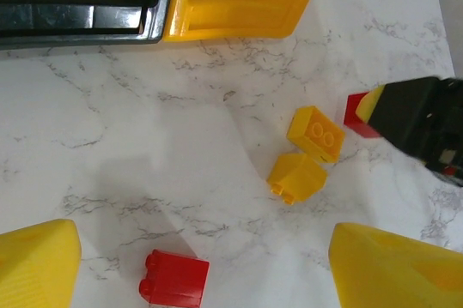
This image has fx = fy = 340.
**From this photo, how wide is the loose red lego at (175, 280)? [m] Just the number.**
0.042

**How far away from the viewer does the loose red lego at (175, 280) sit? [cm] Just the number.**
22.1

